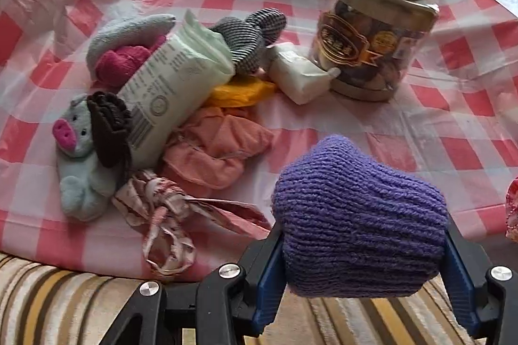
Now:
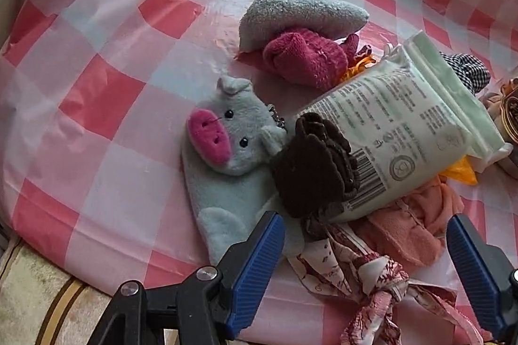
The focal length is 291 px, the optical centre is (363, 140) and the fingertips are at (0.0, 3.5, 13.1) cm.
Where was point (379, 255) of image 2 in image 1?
[156, 177]
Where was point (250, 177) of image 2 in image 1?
[91, 154]
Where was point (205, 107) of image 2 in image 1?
[60, 117]
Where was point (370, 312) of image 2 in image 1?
[150, 224]
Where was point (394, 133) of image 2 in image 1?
[153, 84]
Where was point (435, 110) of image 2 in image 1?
[179, 55]
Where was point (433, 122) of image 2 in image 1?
[176, 64]
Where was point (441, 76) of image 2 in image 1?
[197, 31]
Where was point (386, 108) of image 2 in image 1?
[151, 70]
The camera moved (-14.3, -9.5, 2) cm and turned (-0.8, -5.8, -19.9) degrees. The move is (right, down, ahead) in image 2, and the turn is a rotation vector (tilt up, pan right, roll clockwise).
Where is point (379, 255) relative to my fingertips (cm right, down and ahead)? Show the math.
Same point in image 1: (156, 177)
Lens distortion: too large to triangulate
Depth ≈ 17.1 cm
Right of the camera ≈ 1.0 cm
Down from the camera ≈ 7.1 cm
Offset = (right, down, depth) - fingertips = (1.0, 7.1, 17.1) - (0.0, 3.5, 13.1) = (1.0, 3.6, 4.0) cm
Between the fingers? no
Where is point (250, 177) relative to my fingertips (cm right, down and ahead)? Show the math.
Same point in image 1: (91, 154)
Lens distortion: too large to triangulate
Depth ≈ 17.6 cm
Right of the camera ≈ -7.3 cm
Down from the camera ≈ 2.3 cm
Offset = (right, down, depth) - fingertips = (-7.3, 2.3, 17.6) - (0.0, 3.5, 13.1) = (-7.3, -1.2, 4.5) cm
Between the fingers? no
